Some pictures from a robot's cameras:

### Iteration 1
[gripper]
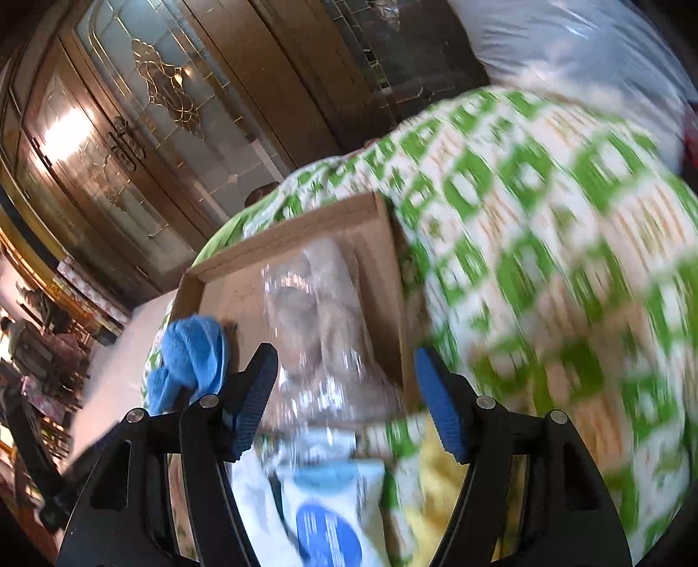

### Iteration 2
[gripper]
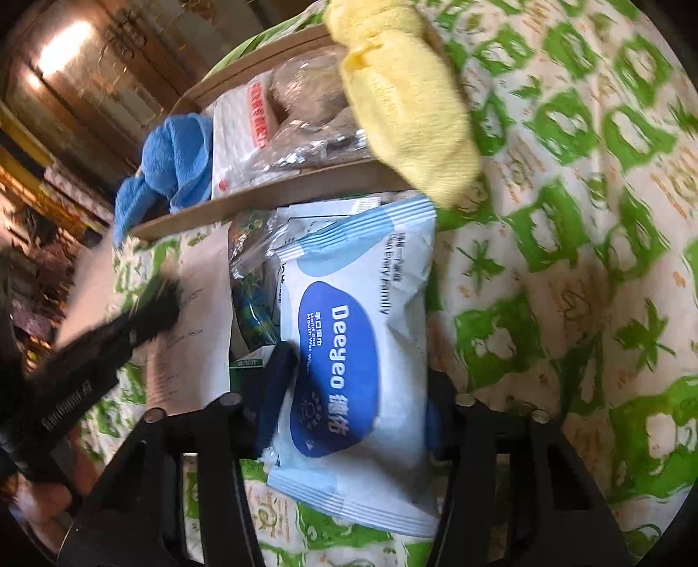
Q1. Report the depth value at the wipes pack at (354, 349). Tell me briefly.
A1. Roughly 9.1 cm.

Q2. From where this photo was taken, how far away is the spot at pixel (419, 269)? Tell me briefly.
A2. 9.3 cm or so.

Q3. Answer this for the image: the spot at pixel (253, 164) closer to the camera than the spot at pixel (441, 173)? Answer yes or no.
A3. No

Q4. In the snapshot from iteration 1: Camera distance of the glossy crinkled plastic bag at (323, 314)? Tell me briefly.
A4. Close to 20.0 cm.

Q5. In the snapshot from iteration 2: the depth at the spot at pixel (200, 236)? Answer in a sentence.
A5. It's about 19.2 cm away.

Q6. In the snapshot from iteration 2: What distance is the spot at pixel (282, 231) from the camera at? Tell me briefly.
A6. About 14.1 cm from the camera.

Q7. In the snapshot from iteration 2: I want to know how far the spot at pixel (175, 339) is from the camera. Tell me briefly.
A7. Somewhere near 13.3 cm.

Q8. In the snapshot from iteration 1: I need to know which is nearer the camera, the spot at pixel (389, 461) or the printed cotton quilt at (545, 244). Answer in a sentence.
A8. The printed cotton quilt at (545, 244) is closer to the camera.

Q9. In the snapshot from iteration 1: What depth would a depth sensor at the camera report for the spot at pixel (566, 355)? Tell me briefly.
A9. Estimated at 10.2 cm.

